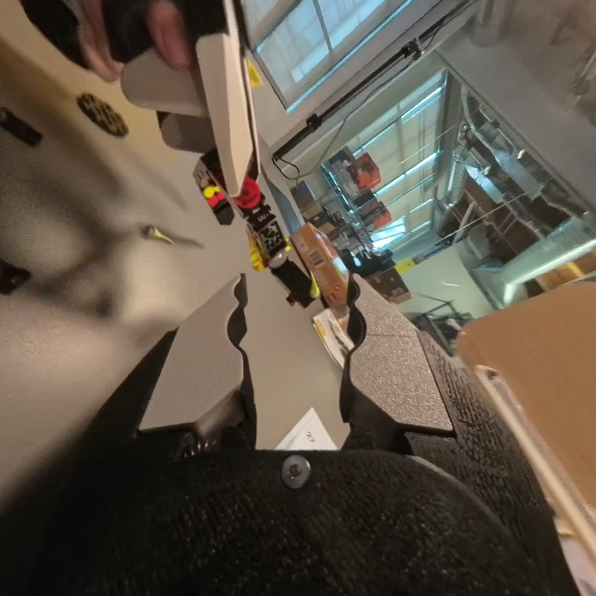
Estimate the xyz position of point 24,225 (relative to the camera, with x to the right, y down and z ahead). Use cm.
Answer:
(-12.1, -3.2, 11.1)

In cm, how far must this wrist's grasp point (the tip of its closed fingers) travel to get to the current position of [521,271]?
578.3

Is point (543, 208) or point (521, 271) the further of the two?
point (521, 271)

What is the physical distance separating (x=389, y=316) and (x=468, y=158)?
199.85 inches

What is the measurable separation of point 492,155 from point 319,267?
437.8 centimetres

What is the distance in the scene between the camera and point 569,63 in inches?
85.35

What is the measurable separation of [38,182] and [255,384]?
17.0cm

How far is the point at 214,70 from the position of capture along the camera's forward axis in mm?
111

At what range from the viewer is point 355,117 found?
10.095 ft

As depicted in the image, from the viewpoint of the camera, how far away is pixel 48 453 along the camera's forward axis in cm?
8.4

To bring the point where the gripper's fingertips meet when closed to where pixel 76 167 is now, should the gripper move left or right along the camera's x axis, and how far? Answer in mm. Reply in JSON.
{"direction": "left", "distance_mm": 131}

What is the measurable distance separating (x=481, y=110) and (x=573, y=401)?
399.4 centimetres

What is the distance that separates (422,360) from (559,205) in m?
4.07

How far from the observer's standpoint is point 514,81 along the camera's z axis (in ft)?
7.78

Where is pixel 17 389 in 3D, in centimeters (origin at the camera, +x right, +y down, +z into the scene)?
(-9.5, 3.1, 8.5)

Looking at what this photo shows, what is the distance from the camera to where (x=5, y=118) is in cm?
12.2

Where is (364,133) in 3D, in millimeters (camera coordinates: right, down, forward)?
(1020, -2535, 3849)

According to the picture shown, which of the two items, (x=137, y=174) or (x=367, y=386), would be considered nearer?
(x=367, y=386)

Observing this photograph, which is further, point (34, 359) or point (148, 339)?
point (148, 339)

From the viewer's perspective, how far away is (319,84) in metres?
2.88

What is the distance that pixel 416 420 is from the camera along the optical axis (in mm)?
63

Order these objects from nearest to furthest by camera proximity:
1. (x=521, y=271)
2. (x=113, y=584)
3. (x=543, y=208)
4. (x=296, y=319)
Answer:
(x=113, y=584)
(x=296, y=319)
(x=543, y=208)
(x=521, y=271)

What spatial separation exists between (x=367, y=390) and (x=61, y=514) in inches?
2.76

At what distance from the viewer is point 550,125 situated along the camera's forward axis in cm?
221.4

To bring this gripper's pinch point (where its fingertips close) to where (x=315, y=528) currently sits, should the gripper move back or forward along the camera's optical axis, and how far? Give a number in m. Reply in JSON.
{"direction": "back", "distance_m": 0.110}

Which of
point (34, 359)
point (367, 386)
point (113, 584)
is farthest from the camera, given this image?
point (34, 359)

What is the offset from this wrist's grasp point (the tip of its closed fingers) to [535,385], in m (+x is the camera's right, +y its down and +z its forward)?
(0.307, 0.126, 0.170)
